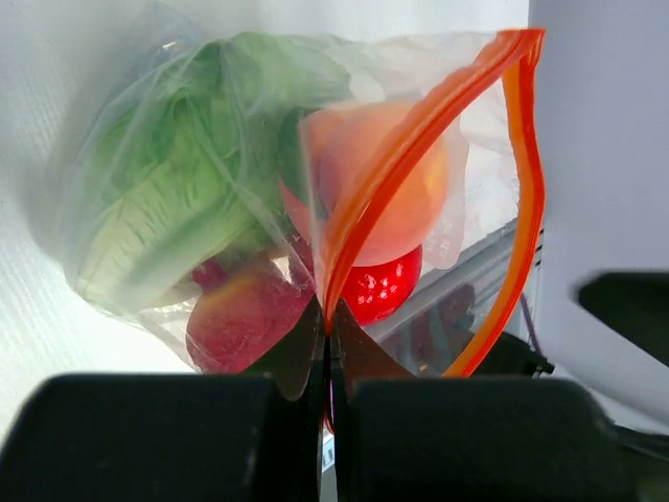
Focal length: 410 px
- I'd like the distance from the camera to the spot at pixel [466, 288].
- 0.571 m
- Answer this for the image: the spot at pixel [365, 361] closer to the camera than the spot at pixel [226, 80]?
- Yes
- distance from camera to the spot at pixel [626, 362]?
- 0.662 m
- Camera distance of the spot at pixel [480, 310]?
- 0.609 m
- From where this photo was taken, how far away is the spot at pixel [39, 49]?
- 0.221 m
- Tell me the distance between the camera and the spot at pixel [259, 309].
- 0.209 m
